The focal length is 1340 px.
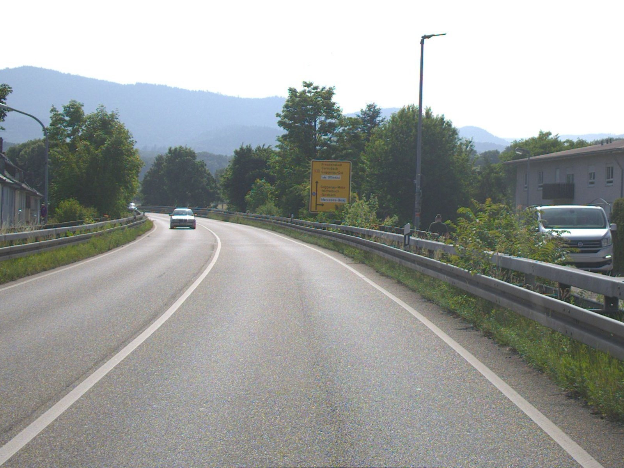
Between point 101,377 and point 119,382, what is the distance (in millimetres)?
364

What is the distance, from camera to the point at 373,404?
406 inches

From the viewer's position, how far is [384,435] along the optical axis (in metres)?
8.94

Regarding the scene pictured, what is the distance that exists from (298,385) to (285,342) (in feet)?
12.0

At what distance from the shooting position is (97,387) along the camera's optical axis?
1119 cm

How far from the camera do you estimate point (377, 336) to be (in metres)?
15.6

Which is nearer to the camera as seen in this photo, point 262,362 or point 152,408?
point 152,408

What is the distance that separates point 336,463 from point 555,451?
142cm

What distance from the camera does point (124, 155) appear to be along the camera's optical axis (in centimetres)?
7379

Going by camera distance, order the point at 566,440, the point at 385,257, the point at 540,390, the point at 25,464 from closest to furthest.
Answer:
the point at 25,464
the point at 566,440
the point at 540,390
the point at 385,257

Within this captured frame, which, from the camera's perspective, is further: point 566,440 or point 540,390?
point 540,390

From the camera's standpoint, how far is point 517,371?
40.6 feet

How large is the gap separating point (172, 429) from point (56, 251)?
25.8 meters

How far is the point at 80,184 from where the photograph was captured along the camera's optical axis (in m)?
73.1

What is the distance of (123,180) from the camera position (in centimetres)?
7223

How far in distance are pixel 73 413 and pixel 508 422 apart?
3.18m

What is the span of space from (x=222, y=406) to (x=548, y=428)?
2.52 meters

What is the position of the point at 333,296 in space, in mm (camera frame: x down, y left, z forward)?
(1050, -366, 22462)

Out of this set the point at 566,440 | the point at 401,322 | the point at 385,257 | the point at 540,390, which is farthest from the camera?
the point at 385,257

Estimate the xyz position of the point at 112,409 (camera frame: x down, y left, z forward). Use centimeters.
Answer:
(131, 150, 1004)

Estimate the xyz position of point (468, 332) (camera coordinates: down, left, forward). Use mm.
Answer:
(1187, -1889, 16151)

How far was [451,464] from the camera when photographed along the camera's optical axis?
26.2 ft

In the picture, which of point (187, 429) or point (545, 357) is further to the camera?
point (545, 357)
